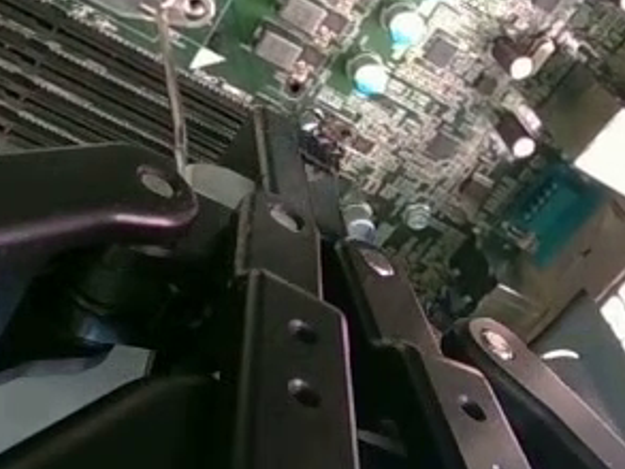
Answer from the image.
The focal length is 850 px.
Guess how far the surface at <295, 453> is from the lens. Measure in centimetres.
It's roughly 7.5 centimetres from the lens.
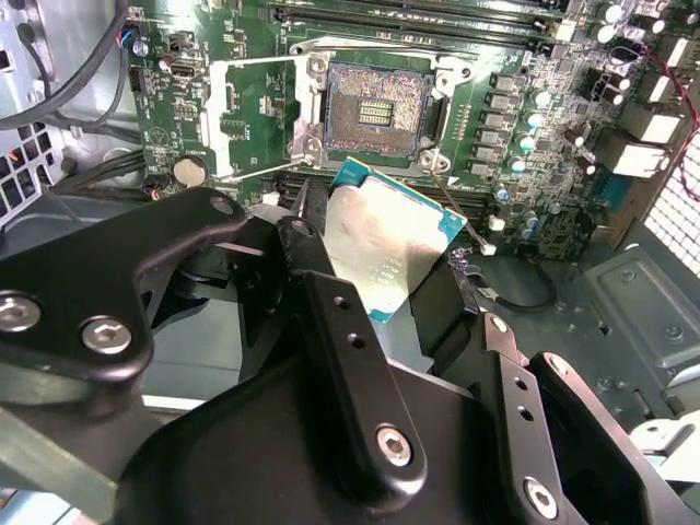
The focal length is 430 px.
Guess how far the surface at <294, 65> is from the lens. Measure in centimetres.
It's roughly 24.2 centimetres from the lens.
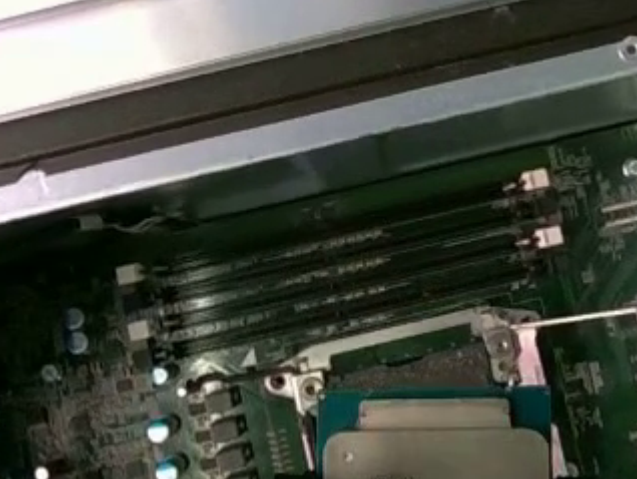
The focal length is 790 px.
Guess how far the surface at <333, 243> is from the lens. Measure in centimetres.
It's roughly 29.6 centimetres from the lens.
